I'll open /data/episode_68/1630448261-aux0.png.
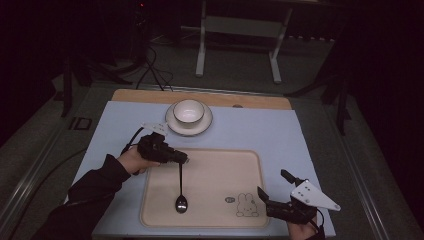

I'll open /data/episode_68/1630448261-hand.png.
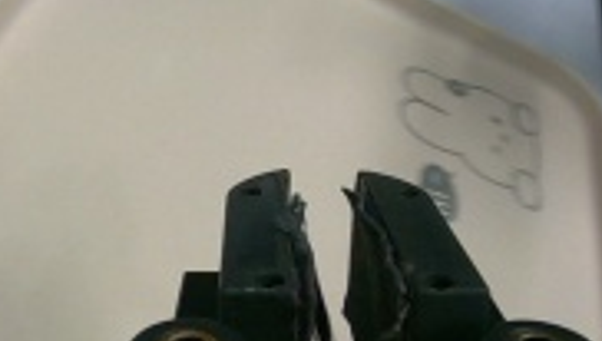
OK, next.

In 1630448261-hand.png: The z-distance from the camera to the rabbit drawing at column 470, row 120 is 13.1 in.
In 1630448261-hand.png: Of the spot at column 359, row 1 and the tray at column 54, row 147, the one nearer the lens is the tray at column 54, row 147.
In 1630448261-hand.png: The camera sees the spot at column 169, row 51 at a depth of 11.1 in.
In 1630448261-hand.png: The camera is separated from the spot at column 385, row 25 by 13.8 in.
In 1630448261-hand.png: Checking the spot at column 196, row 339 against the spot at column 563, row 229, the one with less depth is the spot at column 196, row 339.
